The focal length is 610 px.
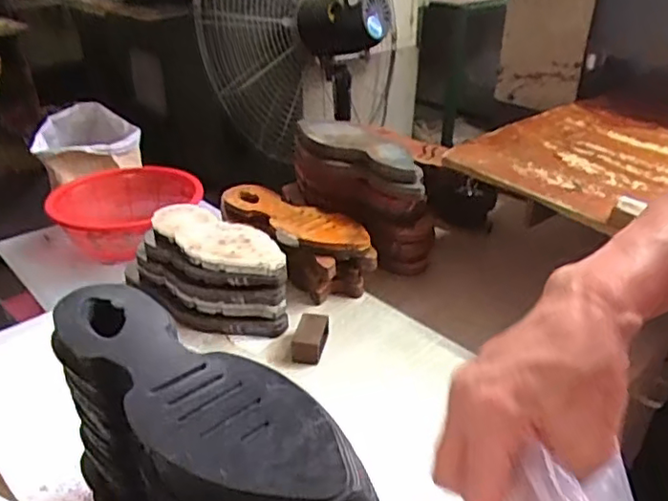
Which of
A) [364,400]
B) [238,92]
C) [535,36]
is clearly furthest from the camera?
[238,92]

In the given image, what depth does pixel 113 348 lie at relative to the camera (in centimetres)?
46.1

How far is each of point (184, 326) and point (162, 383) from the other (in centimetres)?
44.6

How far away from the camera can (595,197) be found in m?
0.781

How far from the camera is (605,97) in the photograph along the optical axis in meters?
1.139

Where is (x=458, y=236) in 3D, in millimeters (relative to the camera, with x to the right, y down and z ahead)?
(225, -25, 1107)

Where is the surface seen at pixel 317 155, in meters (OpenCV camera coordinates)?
(-0.026, -0.154, 0.994)

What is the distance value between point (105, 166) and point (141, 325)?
1.636 metres

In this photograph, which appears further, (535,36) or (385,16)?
(385,16)

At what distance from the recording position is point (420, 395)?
79.0 cm

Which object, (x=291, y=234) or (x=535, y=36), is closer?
(x=291, y=234)

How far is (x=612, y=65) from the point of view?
44.16 inches

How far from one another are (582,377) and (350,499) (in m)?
0.148

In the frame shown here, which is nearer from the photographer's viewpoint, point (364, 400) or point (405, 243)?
point (364, 400)

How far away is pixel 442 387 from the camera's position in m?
0.794

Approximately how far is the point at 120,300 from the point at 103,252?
1.206 meters

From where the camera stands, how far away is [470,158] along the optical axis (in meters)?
0.873

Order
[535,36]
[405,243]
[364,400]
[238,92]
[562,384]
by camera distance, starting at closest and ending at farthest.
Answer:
[562,384] < [364,400] < [405,243] < [535,36] < [238,92]

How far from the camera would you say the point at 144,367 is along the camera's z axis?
0.441m

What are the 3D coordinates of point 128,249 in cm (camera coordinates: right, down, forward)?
(-52.4, -0.4, 157.2)

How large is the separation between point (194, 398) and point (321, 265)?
1.598ft

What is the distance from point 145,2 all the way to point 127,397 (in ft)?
7.087

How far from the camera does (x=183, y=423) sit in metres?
0.393
